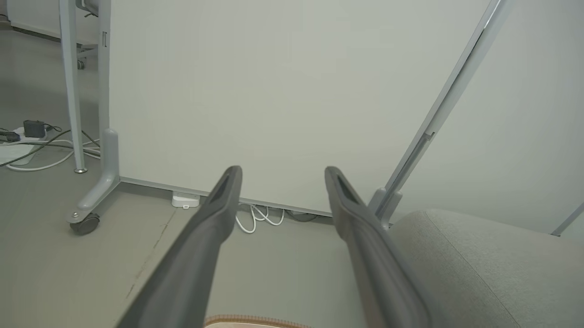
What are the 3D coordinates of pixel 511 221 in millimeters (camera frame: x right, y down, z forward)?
(1082, 317, 1052)

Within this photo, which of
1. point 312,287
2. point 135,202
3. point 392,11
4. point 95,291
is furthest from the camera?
point 135,202

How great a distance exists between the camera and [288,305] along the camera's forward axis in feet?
2.001

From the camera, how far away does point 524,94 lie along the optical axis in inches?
29.23

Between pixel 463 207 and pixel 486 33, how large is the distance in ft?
2.327

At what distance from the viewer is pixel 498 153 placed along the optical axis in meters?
0.852

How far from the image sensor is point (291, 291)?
651mm

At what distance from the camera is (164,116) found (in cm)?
66.2

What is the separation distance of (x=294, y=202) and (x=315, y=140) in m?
0.271

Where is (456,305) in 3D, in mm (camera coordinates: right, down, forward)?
(325, 293, 422)

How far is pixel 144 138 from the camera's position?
0.686 meters

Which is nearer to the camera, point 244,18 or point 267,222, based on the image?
point 244,18

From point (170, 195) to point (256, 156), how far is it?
0.380 m

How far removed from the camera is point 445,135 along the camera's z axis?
2.617ft

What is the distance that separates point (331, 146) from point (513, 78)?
2.132 feet

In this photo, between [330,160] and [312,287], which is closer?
[312,287]

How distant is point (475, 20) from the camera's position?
62.5 cm

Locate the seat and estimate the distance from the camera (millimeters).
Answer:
(474, 269), 440 millimeters
